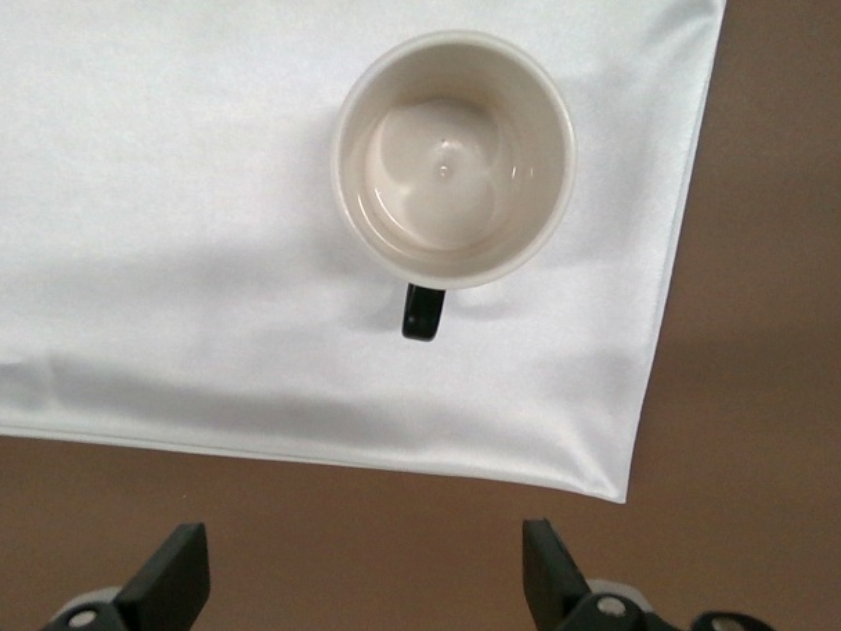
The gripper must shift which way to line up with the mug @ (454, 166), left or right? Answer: right
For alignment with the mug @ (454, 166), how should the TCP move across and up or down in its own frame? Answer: right: 4.0 cm, up: 13.4 cm
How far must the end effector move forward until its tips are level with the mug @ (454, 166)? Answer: 13.9 cm
